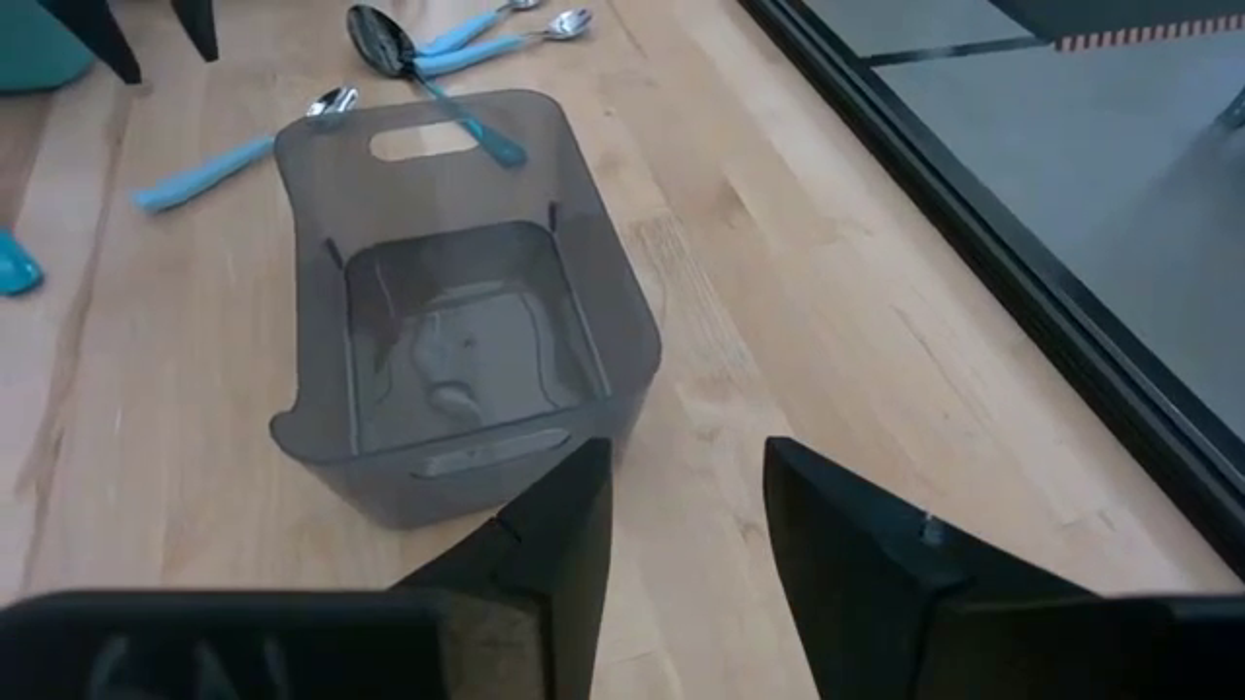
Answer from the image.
Would a person carrying the blue handle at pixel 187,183 over to the grey bin at pixel 481,343 have to move it toward the right or the left side of the photo?
Right.
From what you can see, is the grey bin at pixel 481,343 narrow enough to fit between fingers opened to 3 inches?
No.
Vertically in the image, from the grey bin at pixel 481,343 to the blue handle: up or down?
Up.
